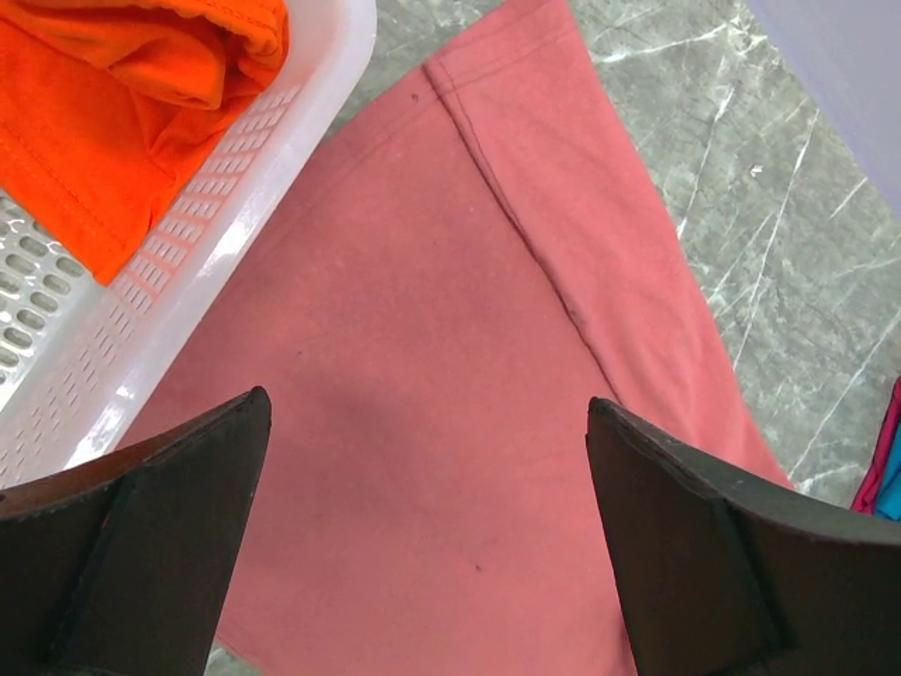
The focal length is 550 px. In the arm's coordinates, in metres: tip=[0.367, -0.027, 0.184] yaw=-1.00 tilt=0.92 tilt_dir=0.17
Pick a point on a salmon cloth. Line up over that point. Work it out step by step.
Salmon cloth: at (468, 271)
Going straight down, the gripper lands at: (297, 356)
Gap right in the picture ≈ 0.102 m
Gap up in the picture ≈ 0.050 m
Picture right, in the arm's axes = (cos(yaw), sin(yaw)) = (cos(-1.00), sin(-1.00)) = (0.540, -0.841)
Picture up, in the arm's axes = (-sin(yaw), cos(yaw)) = (0.841, 0.540)
Move = gap right * picture right + gap up * picture up = 0.102 * (0.540, -0.841) + 0.050 * (0.841, 0.540) = (0.097, -0.059) m
Goal = tip + move = (0.367, -0.027) + (0.097, -0.059) = (0.464, -0.086) m
Distance to move = sqrt(0.097^2 + (-0.059)^2) = 0.114 m
Lined up before moving (within 0.02 m)? 0.114 >= 0.02, so no
